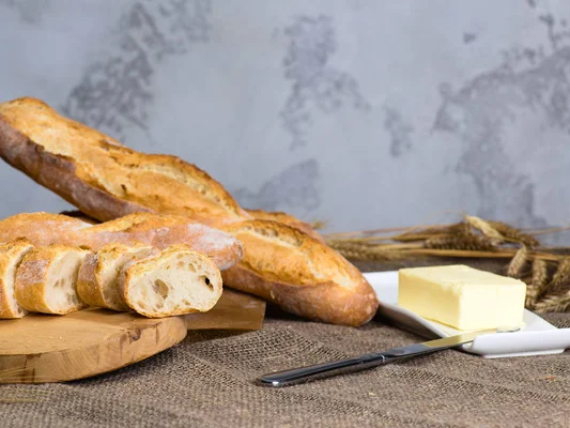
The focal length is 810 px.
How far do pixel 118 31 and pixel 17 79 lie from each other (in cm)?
59

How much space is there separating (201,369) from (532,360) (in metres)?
0.83

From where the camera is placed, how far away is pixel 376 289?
109 inches

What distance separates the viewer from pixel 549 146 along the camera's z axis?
4.96 meters

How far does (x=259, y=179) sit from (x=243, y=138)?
0.26m

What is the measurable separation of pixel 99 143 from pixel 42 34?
67.7 inches

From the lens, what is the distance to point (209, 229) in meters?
2.33

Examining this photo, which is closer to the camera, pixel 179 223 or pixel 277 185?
pixel 179 223

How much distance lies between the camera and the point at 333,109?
4.76 metres

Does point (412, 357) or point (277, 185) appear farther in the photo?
point (277, 185)

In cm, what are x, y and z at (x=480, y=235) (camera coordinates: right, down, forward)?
(75, 8, 311)

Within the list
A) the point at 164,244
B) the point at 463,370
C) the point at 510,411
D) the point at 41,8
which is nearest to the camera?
the point at 510,411

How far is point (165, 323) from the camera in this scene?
1.80m

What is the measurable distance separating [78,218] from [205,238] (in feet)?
1.75

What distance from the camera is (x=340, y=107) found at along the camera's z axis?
476 cm

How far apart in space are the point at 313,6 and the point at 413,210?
1.35 m

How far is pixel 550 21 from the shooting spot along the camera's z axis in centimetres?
478

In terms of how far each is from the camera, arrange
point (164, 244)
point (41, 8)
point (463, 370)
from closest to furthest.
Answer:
1. point (463, 370)
2. point (164, 244)
3. point (41, 8)

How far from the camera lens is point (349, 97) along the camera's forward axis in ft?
15.6

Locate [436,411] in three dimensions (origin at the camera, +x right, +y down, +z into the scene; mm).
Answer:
(297, 386, 1585)

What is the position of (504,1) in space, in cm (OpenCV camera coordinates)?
(128, -124, 472)

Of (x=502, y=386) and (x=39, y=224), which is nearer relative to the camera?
(x=502, y=386)

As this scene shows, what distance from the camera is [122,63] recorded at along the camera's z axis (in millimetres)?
4407
